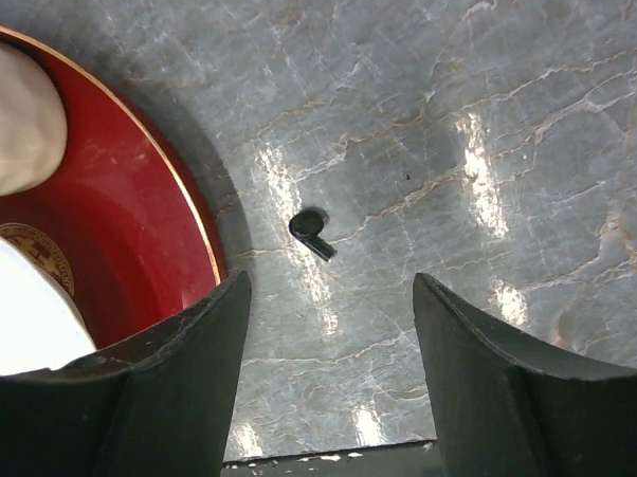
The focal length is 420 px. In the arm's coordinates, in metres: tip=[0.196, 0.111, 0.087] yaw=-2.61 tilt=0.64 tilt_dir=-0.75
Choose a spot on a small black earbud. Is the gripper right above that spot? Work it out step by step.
Small black earbud: at (309, 233)
Where the gripper would land: (363, 226)
Error right in the image ≈ -0.027 m
Error up in the image ≈ -0.002 m
Image right, in the arm's axes = (cos(yaw), sin(yaw)) = (cos(-2.61), sin(-2.61)) = (-0.862, -0.507)
Image up, in the arm's axes = (-sin(yaw), cos(yaw)) = (0.507, -0.862)
Move = error right × image right + error up × image up = -0.027 × (-0.862, -0.507) + (-0.002) × (0.507, -0.862) = (0.022, 0.015) m
New position = tip + move = (0.196, 0.111) + (0.022, 0.015) = (0.218, 0.126) m
Distance to move = √(0.022² + 0.015²) = 0.027 m
Lined up (within 0.02 m)? 0.027 ≥ 0.02, so no
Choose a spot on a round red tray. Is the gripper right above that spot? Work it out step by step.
Round red tray: at (139, 213)
Where the gripper would land: (363, 226)
Error right in the image ≈ -0.132 m
Error up in the image ≈ 0.004 m
Image right, in the arm's axes = (cos(yaw), sin(yaw)) = (cos(-2.61), sin(-2.61)) = (-0.862, -0.507)
Image up, in the arm's axes = (-sin(yaw), cos(yaw)) = (0.507, -0.862)
Move = error right × image right + error up × image up = -0.132 × (-0.862, -0.507) + 0.004 × (0.507, -0.862) = (0.116, 0.063) m
New position = tip + move = (0.196, 0.111) + (0.116, 0.063) = (0.312, 0.174) m
Distance to move = √(0.116² + 0.063²) = 0.132 m
Lined up (within 0.02 m)? 0.132 ≥ 0.02, so no
